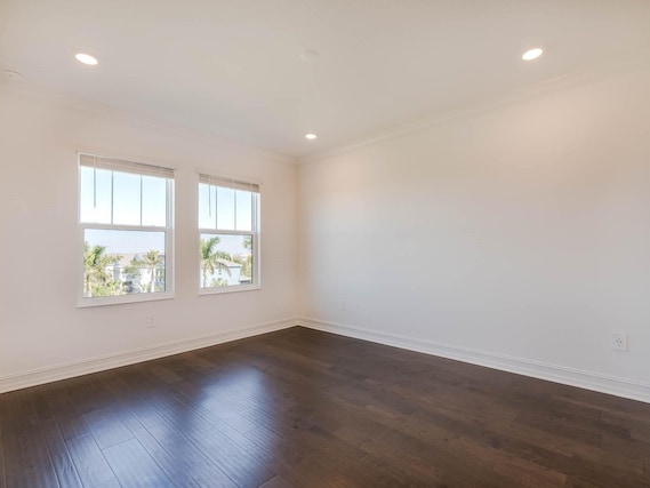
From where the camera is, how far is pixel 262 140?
4401 millimetres

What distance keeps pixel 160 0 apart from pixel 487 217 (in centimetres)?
309

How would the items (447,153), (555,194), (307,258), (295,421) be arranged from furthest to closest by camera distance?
(307,258), (447,153), (555,194), (295,421)

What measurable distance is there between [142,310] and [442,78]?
3.74 meters

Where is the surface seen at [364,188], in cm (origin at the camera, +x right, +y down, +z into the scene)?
(53, -73, 436)

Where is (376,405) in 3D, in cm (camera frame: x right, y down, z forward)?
(39, 121, 249)

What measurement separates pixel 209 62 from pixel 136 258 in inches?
87.3

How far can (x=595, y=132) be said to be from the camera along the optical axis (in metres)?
2.63

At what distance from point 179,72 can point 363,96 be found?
160 cm

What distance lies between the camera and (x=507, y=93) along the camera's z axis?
3.01 m

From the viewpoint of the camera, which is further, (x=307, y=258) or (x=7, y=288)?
(x=307, y=258)

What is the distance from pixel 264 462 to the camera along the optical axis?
6.07 feet

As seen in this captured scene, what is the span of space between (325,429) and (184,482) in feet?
2.77

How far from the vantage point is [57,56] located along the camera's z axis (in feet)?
8.42

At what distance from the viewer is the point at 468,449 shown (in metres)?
1.89

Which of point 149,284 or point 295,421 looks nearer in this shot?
point 295,421

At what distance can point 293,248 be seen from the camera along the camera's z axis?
5.24 m

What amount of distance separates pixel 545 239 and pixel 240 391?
2.94 m

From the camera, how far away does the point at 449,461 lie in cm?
180

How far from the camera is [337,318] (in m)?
4.70

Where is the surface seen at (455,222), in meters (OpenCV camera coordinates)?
(1.39, -0.23, 3.47)

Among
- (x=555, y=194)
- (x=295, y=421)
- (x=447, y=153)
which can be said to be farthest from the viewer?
(x=447, y=153)
